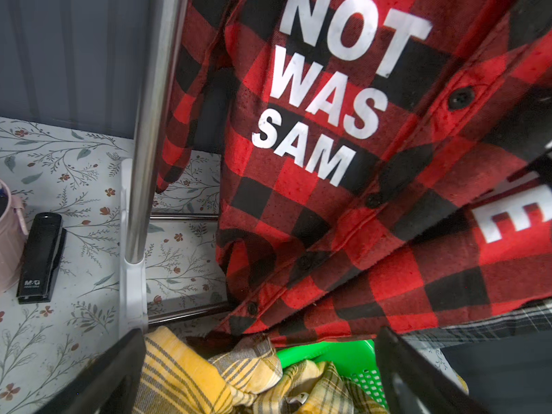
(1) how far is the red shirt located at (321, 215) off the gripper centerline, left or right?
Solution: right 2.7 inches
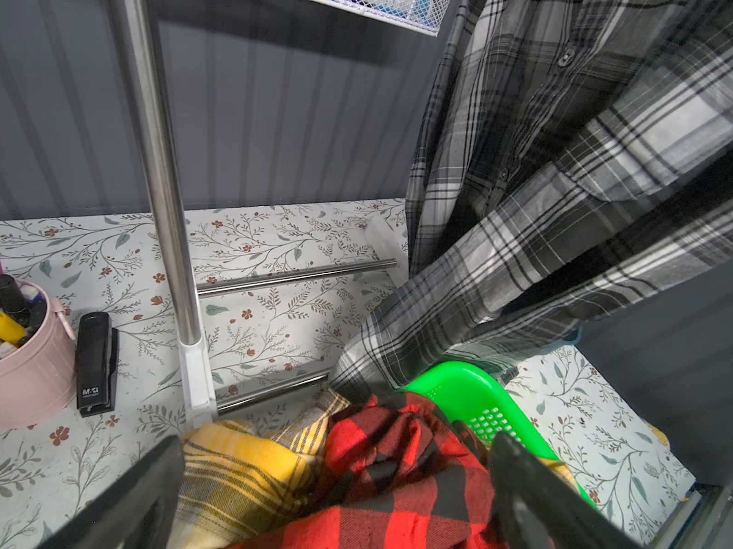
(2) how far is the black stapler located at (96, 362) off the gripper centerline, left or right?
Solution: left 10.1 inches
